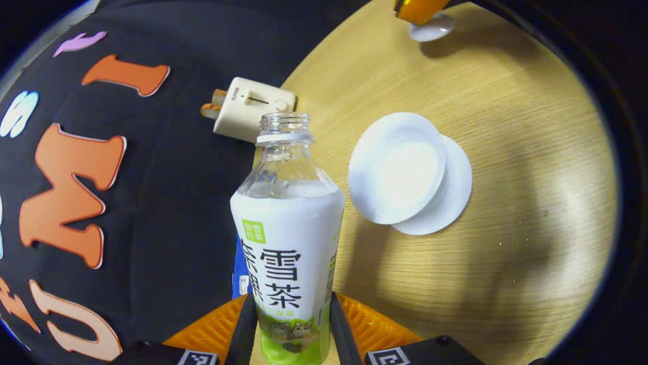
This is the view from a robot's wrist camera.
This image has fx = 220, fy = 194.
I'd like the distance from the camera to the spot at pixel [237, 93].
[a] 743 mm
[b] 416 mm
b
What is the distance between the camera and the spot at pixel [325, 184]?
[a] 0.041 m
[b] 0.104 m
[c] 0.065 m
b
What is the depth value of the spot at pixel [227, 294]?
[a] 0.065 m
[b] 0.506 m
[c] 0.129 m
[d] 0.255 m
b
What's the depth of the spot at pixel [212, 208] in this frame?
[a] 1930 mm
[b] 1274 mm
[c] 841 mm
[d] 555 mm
d
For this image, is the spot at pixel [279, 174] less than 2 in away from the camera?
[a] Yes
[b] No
b
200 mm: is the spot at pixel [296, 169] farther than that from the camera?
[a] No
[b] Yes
a
